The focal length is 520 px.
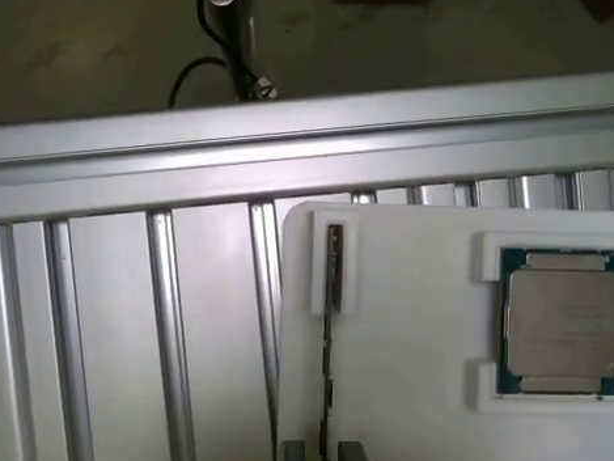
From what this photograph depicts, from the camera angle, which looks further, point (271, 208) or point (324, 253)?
point (271, 208)

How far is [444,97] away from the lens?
0.207 m

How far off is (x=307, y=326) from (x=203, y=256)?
48 mm

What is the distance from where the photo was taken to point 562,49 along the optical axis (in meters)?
1.123

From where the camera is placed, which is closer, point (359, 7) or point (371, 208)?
point (371, 208)

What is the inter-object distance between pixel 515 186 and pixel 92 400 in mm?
184

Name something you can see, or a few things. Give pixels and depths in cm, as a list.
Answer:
- ram [325, 363]: 18.8 cm
- processor chip [560, 321]: 18.3 cm
- white tray [416, 390]: 19.1 cm

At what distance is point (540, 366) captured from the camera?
0.182m

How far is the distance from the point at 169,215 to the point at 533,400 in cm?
15.2

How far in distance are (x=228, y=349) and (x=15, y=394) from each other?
0.084m

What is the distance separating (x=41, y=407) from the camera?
18.9 cm

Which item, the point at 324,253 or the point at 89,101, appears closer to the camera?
the point at 324,253

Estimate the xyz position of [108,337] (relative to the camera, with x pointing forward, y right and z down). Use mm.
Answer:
(193, -77, 41)

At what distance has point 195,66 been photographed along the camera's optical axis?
105.8cm

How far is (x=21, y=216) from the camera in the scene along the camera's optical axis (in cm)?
19.2

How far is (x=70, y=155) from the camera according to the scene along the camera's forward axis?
7.70 inches

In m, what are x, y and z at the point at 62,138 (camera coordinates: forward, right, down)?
(0.196, -0.094, -0.035)

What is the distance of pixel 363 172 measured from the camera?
202 millimetres
